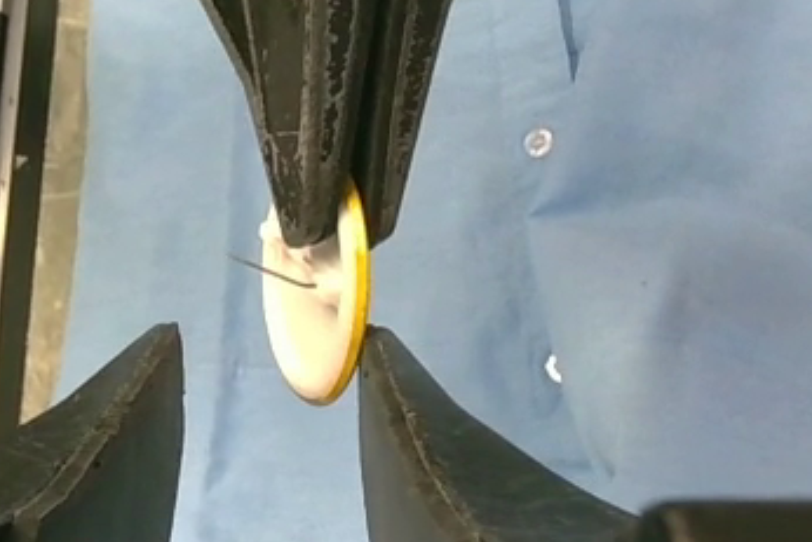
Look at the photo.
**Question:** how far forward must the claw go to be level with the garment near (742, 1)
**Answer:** 18.2 cm

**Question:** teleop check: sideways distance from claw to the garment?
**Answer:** Right by 15.6 cm

